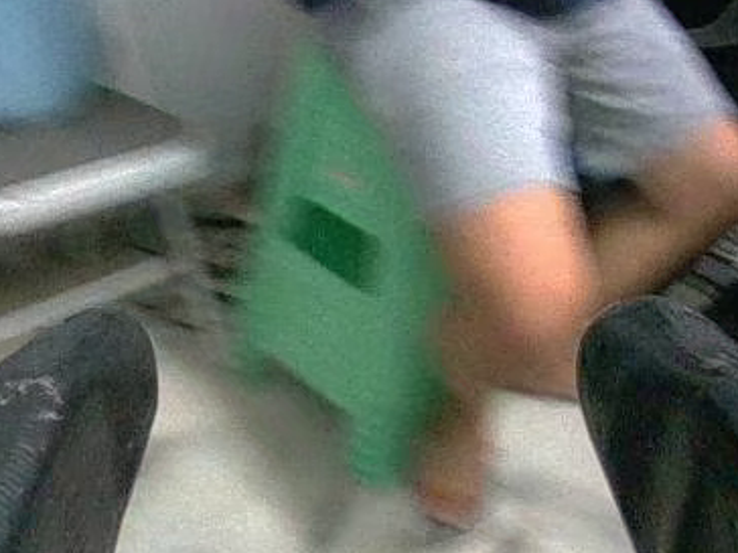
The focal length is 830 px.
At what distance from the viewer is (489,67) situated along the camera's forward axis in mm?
807

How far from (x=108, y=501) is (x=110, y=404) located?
1.0 cm

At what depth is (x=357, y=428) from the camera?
42.68 inches

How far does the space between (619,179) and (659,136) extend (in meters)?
0.08

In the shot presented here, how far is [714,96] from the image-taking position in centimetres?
102.8

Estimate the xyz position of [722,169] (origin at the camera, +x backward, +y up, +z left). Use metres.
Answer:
(-1.033, 0.129, -0.428)

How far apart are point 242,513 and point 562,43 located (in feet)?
2.23

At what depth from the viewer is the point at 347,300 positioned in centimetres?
104.3

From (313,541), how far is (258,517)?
0.249ft

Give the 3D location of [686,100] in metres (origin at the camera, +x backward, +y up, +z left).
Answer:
(-1.001, 0.207, -0.372)

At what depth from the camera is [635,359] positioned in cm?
9.0

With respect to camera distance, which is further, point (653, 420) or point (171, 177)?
point (171, 177)

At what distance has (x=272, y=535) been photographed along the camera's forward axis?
1013mm

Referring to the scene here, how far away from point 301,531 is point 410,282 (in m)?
0.35

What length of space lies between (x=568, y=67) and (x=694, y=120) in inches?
6.71

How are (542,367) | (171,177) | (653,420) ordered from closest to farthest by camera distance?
(653,420) < (542,367) < (171,177)

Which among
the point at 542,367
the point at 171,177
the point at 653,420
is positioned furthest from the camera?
the point at 171,177

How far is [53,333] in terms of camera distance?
0.09 meters

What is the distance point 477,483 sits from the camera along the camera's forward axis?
3.579ft

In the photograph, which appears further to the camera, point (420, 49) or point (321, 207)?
point (321, 207)

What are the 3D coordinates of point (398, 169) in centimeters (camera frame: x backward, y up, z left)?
(-83.2, 10.6, -2.8)

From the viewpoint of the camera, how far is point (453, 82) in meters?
0.80
